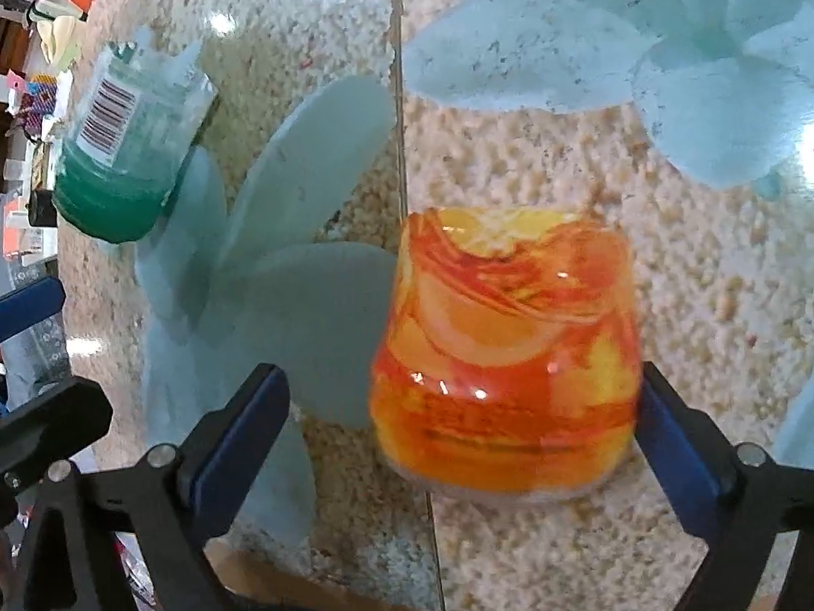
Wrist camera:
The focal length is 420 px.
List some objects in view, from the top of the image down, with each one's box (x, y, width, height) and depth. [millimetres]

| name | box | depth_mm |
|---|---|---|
| green plastic container | [53, 28, 163, 215] | 123 |
| orange jelly cup | [370, 208, 271, 293] | 71 |

